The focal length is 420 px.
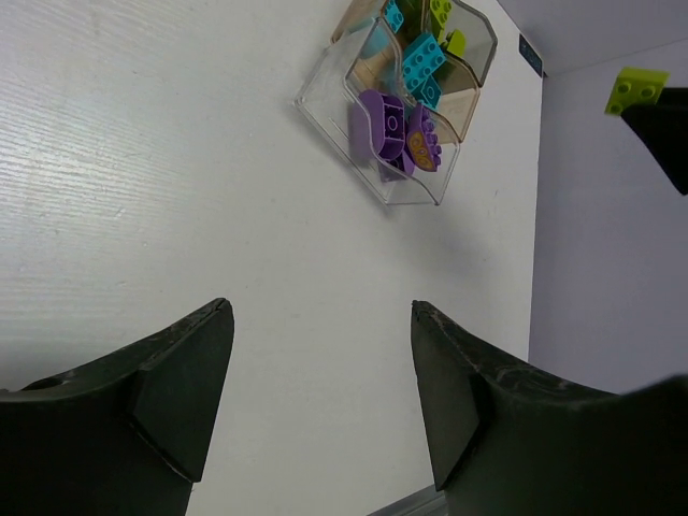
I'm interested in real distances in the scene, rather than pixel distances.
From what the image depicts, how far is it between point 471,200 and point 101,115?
0.470 metres

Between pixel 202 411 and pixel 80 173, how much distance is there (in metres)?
0.202

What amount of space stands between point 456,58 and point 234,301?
34.5 centimetres

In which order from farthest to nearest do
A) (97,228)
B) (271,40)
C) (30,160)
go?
1. (271,40)
2. (97,228)
3. (30,160)

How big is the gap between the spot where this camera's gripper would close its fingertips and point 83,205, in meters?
0.188

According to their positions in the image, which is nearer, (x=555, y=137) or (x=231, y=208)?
(x=231, y=208)

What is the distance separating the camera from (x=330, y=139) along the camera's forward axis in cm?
39.6

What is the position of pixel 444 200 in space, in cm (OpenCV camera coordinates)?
(13.9, -7.9, 54.0)

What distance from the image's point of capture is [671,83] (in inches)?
27.22

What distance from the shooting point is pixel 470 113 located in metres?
0.457

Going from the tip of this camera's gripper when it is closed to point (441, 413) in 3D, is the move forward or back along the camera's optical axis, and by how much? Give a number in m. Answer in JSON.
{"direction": "back", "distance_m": 0.045}

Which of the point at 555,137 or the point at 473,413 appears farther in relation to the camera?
the point at 555,137

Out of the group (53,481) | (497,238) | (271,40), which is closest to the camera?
(53,481)

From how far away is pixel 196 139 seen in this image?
303mm

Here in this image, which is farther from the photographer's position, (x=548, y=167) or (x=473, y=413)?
(x=548, y=167)

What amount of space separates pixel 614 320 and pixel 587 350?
0.068 meters

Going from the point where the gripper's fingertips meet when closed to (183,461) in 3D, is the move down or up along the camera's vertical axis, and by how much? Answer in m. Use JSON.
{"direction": "down", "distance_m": 0.032}

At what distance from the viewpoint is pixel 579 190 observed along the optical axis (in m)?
0.768

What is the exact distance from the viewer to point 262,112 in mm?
344

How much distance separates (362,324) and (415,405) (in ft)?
0.473

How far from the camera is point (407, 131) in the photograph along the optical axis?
0.408 meters

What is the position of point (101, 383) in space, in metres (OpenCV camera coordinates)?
(-0.042, 0.022, 0.075)

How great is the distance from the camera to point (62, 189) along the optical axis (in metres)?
0.246

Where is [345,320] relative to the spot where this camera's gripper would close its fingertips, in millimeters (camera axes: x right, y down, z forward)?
(15, 41, 266)

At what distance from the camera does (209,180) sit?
311mm

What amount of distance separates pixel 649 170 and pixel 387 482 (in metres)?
0.655

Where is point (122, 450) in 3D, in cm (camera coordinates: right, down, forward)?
(-3.8, 3.3, 7.4)
